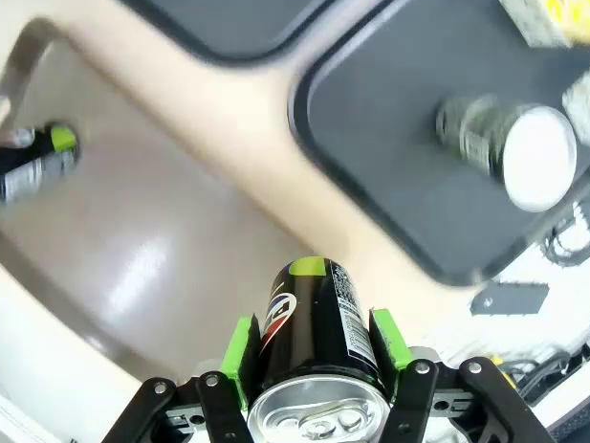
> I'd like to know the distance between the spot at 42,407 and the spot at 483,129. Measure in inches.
32.4 inches
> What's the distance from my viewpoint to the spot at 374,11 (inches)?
8.6 inches
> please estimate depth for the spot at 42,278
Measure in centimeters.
33.5 centimeters
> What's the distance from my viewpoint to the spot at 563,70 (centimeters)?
22.0 centimeters
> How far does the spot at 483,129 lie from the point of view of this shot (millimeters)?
171 millimeters
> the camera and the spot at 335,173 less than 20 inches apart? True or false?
true
